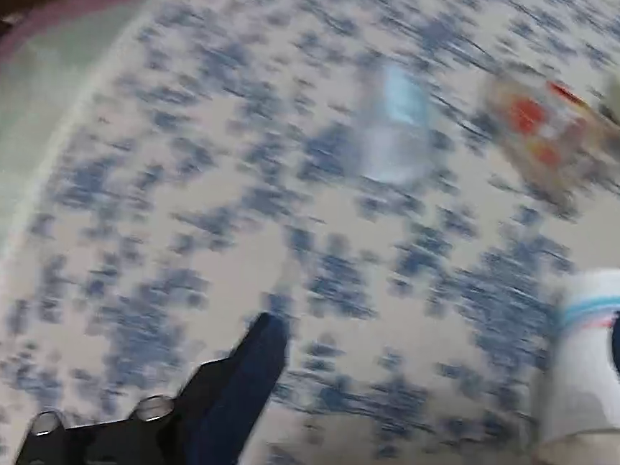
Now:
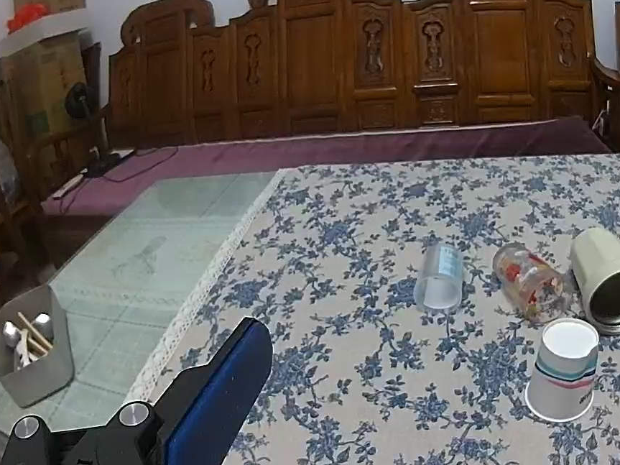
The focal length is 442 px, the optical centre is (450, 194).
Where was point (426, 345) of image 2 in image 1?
[374, 262]
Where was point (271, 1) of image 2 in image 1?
out of view
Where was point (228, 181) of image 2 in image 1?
[99, 17]
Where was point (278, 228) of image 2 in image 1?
[146, 67]
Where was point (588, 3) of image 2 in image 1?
out of view
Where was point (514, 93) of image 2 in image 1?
out of view
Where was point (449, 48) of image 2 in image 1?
out of view
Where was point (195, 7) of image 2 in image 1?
out of view
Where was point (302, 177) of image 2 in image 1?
out of view
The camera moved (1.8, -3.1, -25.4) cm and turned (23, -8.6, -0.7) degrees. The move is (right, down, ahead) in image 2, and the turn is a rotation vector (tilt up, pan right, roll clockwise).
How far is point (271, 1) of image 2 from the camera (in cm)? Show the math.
In image 1: out of view, so can't triangulate
Depth by eye: about 152.2 cm
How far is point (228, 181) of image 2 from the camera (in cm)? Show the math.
In image 1: (99, 17)
Lens distortion: too large to triangulate
Depth by eye: about 94.0 cm
